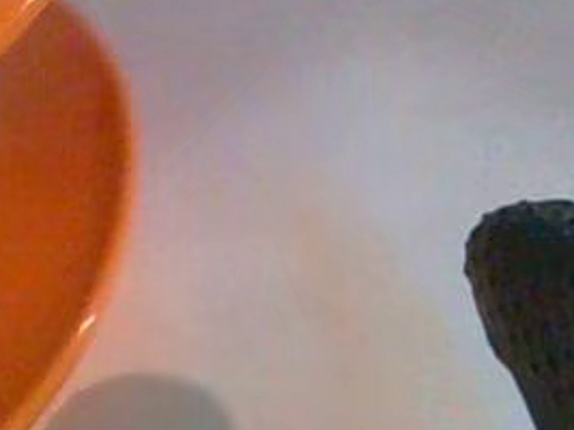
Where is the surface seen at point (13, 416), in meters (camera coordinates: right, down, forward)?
(-0.040, 0.029, 0.121)

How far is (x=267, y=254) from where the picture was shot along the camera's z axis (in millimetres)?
170

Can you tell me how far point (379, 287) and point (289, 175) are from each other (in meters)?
0.04

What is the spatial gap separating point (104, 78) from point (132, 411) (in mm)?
67

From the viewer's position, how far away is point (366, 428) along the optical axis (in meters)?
0.14

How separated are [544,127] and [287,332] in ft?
0.24

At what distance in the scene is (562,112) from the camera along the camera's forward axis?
193 millimetres

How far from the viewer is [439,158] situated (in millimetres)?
186

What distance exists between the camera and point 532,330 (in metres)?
0.10

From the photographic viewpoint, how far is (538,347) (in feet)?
0.31

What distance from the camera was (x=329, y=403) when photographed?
146 mm

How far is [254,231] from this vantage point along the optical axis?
174mm

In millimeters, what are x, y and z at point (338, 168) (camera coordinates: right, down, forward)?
(10, -10, 186)

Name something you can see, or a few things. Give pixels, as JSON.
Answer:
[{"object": "orange plate", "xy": [22, 263]}]
